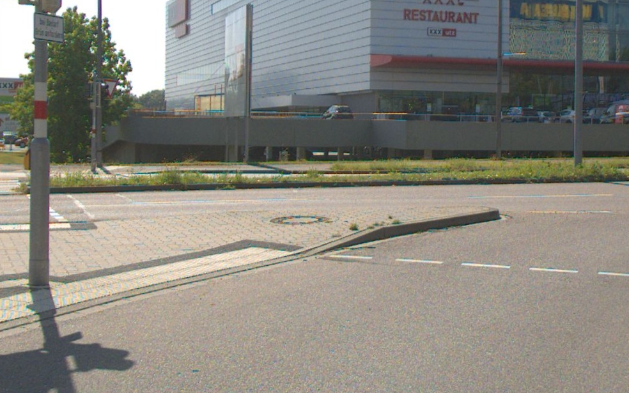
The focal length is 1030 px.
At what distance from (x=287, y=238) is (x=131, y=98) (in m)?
43.7

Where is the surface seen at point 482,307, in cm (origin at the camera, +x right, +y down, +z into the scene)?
(135, 85, 830)

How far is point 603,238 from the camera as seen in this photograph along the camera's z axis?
40.4 feet

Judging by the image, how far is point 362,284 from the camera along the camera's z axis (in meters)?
9.32

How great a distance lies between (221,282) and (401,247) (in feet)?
9.24

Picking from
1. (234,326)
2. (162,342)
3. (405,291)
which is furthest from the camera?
(405,291)

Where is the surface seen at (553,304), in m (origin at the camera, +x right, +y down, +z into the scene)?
(1.97, 0.85, 8.48)

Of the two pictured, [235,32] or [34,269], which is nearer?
[34,269]

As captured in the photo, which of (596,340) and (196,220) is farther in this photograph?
(196,220)

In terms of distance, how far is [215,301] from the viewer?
8.34 m

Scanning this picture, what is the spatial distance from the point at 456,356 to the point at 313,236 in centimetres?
545

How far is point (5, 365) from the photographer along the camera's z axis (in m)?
6.34

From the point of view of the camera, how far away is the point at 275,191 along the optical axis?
65.9ft

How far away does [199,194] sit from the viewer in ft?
63.4

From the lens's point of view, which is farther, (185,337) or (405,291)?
(405,291)

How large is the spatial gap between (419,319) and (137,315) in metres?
2.13

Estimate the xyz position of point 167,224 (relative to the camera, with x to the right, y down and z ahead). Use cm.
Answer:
(-183, 32, 1304)

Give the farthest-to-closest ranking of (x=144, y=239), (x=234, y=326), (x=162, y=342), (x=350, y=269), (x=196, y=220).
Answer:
(x=196, y=220) > (x=144, y=239) > (x=350, y=269) > (x=234, y=326) > (x=162, y=342)

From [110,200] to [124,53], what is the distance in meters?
39.3

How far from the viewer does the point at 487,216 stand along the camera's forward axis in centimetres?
1430

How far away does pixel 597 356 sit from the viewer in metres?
6.67

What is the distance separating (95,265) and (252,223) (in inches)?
122

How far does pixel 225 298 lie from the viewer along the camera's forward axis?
28.0 feet
